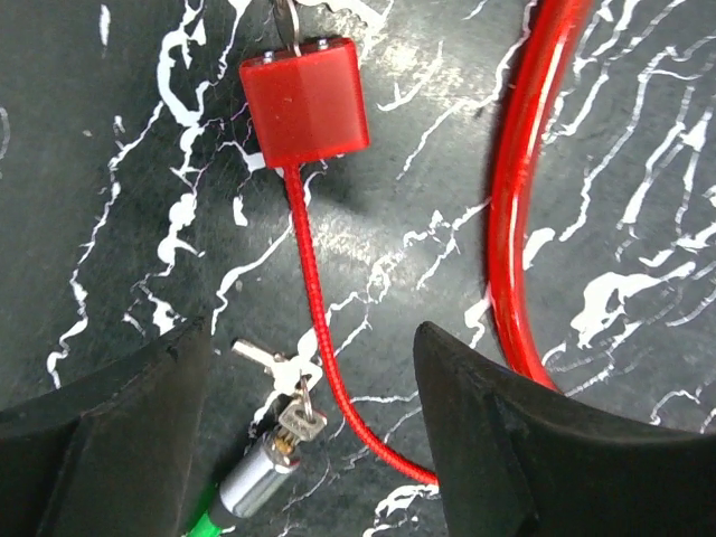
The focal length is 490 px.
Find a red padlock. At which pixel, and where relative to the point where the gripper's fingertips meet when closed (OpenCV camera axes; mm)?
(305, 101), offset (0, -67, -10)

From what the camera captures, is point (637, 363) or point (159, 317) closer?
point (159, 317)

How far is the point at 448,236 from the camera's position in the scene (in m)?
0.192

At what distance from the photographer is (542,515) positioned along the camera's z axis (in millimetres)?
70

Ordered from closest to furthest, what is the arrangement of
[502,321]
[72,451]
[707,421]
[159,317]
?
[72,451] → [159,317] → [502,321] → [707,421]

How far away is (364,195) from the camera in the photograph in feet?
0.578

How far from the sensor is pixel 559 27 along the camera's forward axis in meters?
0.153

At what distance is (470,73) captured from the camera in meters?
0.162

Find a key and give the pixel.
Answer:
(286,17)

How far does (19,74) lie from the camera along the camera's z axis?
13.5 centimetres

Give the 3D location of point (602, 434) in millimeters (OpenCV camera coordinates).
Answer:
(33, 22, 67)

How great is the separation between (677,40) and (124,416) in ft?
0.659

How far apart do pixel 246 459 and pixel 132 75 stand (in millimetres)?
162

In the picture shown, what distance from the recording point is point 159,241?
0.169m

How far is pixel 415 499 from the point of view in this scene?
0.272m

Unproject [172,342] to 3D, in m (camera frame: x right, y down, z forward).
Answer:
(-0.046, 0.018, 0.116)

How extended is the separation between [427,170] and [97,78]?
4.41 inches

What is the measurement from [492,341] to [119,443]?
6.89 inches

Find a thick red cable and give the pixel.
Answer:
(508, 224)

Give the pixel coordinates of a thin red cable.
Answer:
(322, 337)

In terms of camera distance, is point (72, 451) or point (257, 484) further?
point (257, 484)
